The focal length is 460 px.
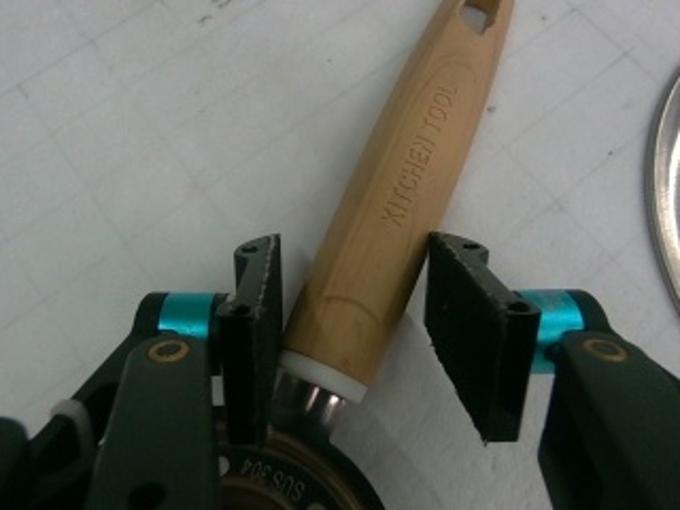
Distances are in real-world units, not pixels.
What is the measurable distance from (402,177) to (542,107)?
5.3 cm

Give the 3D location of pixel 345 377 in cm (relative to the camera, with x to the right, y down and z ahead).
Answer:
(0.1, 2.5, 9.3)

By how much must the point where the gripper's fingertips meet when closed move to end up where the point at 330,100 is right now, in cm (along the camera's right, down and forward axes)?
(-0.4, -4.9, 1.4)

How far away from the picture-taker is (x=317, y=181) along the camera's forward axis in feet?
0.40

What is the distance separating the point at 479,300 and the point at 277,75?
8.8 cm

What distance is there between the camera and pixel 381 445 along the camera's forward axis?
4.14 inches

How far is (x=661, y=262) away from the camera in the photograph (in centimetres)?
11.9

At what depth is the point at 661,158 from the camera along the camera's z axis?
0.13 metres

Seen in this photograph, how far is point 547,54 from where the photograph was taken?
13.3cm

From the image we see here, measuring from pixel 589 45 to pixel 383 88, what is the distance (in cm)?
6.0

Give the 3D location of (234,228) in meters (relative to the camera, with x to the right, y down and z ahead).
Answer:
(-0.027, -0.007, 0.116)

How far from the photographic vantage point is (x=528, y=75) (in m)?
0.13

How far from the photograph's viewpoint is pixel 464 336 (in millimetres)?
79

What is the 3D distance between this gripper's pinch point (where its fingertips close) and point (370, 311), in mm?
18

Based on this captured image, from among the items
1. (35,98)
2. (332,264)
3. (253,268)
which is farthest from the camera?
(35,98)

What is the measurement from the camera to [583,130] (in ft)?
0.42

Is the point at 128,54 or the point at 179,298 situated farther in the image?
the point at 128,54

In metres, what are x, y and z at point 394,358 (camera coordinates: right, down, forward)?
(0.013, 0.024, 0.110)

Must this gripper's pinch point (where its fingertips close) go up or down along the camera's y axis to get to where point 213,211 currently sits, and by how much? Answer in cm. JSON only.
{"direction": "up", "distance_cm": 1.8}

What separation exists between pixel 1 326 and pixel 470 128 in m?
0.12

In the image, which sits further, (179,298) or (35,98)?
(35,98)

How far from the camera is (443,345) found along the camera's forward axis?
0.09m

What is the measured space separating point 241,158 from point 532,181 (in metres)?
0.08

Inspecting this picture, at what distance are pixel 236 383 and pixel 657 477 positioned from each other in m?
0.05

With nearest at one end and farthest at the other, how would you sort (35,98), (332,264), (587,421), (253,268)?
(587,421) < (253,268) < (332,264) < (35,98)

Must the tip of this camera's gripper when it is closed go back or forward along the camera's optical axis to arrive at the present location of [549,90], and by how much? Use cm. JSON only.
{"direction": "forward", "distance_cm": 1.8}

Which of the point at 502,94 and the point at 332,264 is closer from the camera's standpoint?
the point at 332,264
